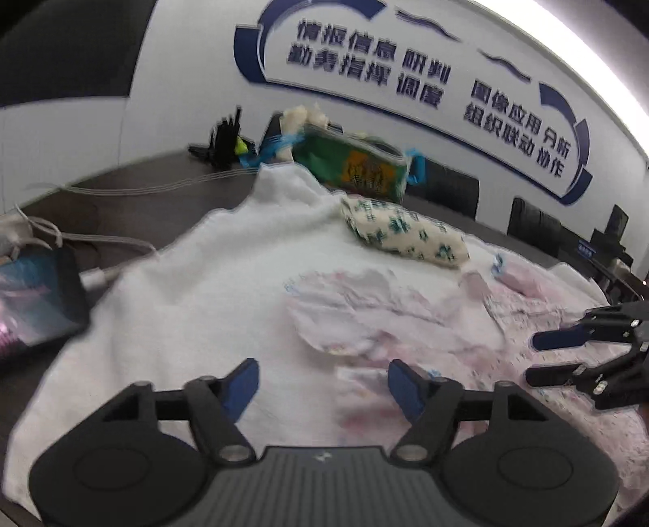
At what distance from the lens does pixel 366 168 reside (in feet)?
2.235

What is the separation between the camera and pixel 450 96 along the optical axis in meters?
2.049

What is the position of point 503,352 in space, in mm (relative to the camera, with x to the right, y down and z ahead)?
(186, 62, 271)

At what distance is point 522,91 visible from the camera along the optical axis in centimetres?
191.5

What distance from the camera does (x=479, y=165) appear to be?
7.701 feet

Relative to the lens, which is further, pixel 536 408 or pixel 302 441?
pixel 302 441

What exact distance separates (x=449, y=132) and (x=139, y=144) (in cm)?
264.1

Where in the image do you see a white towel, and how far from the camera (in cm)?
[195,291], 22.4 cm

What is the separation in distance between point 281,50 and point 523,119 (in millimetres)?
2279

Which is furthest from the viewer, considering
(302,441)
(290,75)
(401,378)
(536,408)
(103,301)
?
(290,75)

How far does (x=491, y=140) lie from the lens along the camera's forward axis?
2.221 m

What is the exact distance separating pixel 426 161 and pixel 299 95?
1279 millimetres

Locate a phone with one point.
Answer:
(32,295)

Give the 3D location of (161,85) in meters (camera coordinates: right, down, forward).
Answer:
(-1.319, -1.682, 1.752)

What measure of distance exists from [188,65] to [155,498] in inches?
110.84

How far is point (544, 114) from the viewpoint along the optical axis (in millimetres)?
1988

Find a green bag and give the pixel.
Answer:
(357, 165)

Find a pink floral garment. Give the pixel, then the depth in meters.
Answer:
(385, 308), 0.257 meters

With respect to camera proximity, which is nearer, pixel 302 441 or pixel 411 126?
pixel 302 441

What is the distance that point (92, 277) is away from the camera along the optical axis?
0.557 feet

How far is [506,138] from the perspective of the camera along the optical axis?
2187 millimetres
